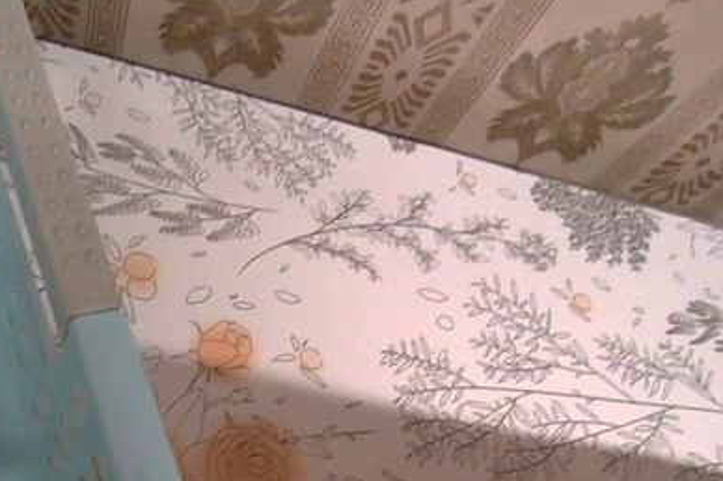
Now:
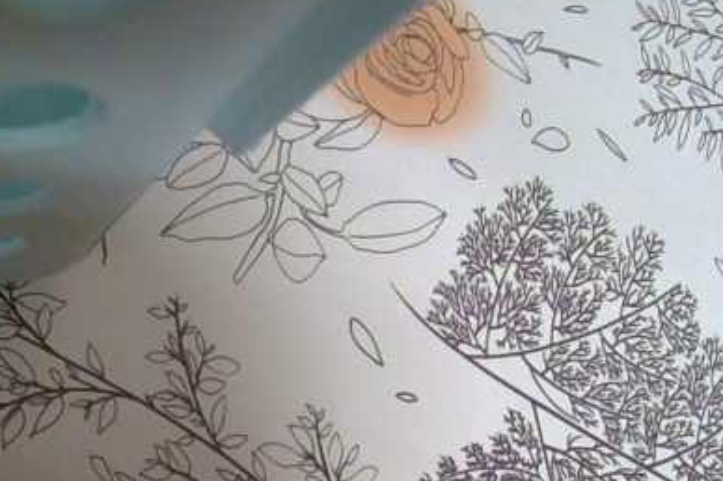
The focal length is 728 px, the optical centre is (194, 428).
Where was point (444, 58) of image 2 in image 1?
[274, 461]
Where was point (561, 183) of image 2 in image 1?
out of view
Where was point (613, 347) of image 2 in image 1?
out of view
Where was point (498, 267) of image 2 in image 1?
out of view
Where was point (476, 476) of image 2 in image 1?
out of view
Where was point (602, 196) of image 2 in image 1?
out of view
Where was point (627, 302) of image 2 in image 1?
out of view
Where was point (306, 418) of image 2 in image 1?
out of view
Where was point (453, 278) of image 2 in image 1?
out of view
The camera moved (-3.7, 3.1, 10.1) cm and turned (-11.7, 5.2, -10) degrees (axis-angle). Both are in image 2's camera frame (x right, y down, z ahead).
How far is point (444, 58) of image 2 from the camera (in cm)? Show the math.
Match in image 1: (274, 461)
Lens distortion: small
Without the rotation = (274, 461) rotated by (11.7, -5.2, 10) degrees = (214, 320)
Disparity in y = 320 − 58 = 262 px
Pixels from centre = 320 − 428 = -108 px
Depth = (focal length × move down − pixels from centre × move ahead) / disparity = (728 × 3.1 − (-108) × 10.1) / 262 = (2256.8 − (-1090.8)) / 262 = 3347.6 / 262 = 12.8 cm
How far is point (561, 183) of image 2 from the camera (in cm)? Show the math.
Match in image 1: out of view, so can't triangulate
Depth ≈ 13.2 cm
